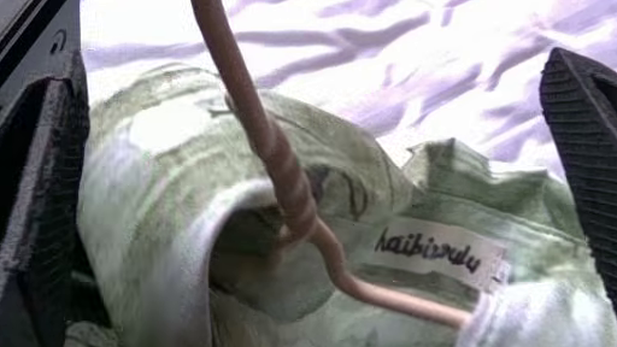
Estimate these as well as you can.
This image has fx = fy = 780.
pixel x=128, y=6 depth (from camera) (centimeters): 57.3
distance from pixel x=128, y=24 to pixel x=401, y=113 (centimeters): 21.5
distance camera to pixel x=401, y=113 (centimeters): 57.4
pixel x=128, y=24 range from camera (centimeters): 56.8
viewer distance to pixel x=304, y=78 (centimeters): 57.1
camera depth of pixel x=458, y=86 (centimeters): 58.5
